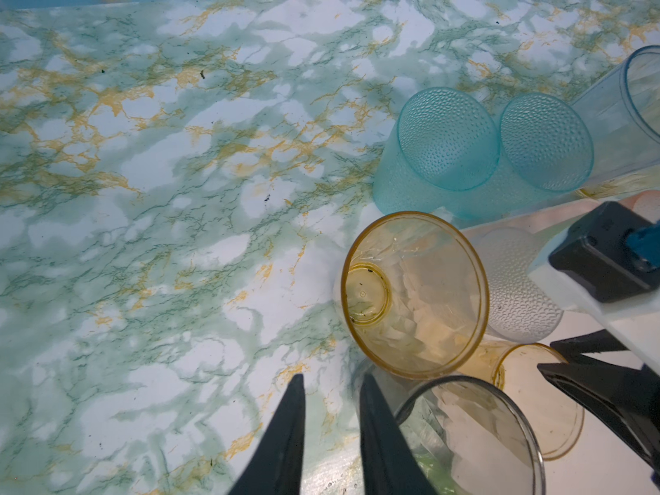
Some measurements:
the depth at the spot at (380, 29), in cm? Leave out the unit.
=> 34.4
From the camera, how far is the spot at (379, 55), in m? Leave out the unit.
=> 0.337
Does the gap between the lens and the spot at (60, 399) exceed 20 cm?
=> yes
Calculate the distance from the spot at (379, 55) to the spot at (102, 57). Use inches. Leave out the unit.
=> 12.5
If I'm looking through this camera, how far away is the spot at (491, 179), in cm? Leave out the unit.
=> 20.5
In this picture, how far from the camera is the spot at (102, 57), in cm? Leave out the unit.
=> 29.4
